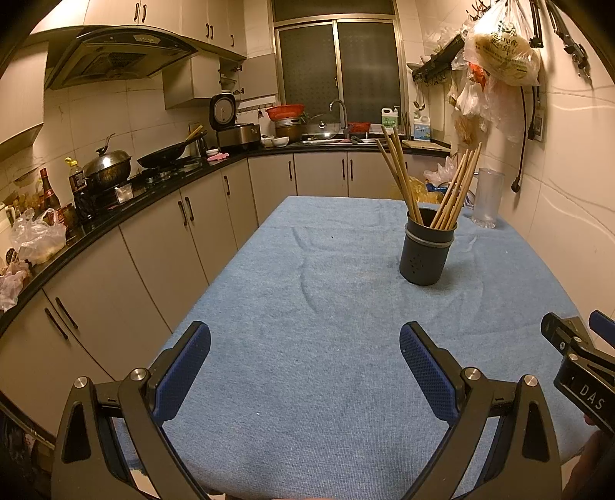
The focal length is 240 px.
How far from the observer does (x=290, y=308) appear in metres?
0.32

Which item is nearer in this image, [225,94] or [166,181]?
[166,181]

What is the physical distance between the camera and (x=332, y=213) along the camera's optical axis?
59.4 cm

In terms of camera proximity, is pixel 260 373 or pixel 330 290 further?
pixel 330 290

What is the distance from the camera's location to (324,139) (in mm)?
1830

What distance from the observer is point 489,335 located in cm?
23.5

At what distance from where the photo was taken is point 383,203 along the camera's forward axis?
2.108 feet

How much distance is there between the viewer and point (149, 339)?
32.67 inches

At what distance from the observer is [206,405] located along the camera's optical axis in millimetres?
196

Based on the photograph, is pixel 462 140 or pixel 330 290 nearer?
pixel 330 290

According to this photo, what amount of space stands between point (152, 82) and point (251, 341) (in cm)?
182.8

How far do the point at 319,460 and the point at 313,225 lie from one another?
46.1cm

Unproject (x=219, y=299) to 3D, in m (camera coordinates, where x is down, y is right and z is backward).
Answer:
(0.065, -0.130, -0.338)

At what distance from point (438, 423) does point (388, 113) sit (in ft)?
6.93

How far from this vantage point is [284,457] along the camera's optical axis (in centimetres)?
15.1

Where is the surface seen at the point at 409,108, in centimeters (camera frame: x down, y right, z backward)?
(-121.6, 84.9, -152.6)

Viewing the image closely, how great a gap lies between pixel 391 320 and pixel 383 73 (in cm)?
215.8

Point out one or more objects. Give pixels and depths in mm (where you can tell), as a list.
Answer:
- cluttered counter (118,211): 668 mm
- blue tablecloth (326,307): 318 mm
- frosted glass mug (486,198)
- dark grey perforated utensil holder (425,252): 312 mm
